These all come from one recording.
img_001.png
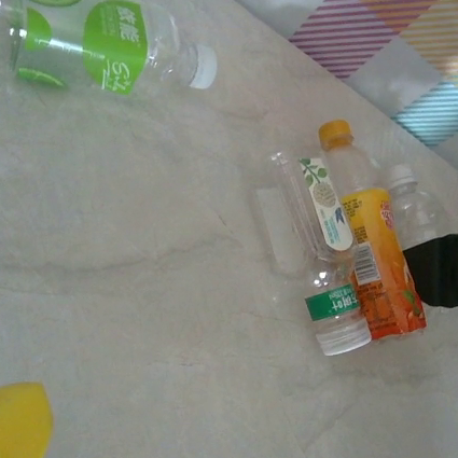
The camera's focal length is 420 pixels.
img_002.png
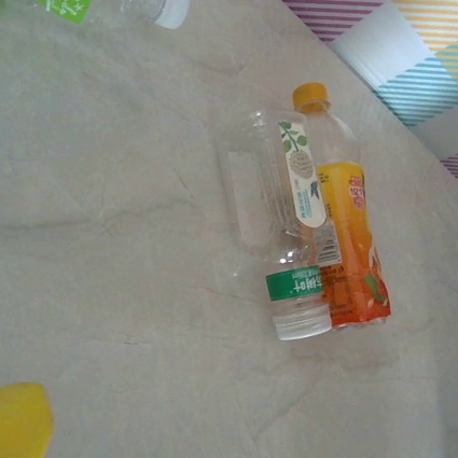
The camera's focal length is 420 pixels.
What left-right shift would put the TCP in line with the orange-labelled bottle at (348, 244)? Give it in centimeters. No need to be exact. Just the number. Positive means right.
+7

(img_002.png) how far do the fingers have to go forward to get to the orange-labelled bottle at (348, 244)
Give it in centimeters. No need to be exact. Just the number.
22

